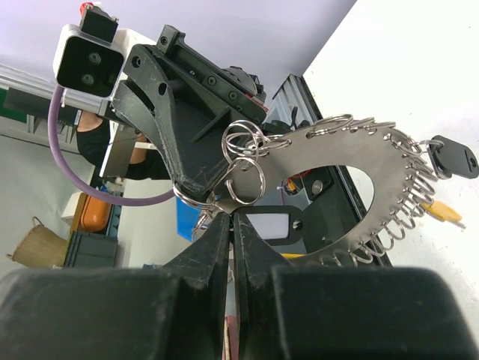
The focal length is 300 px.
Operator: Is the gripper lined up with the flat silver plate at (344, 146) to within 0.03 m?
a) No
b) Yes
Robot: a)
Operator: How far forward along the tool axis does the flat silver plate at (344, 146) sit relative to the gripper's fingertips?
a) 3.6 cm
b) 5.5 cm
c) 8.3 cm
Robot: a)
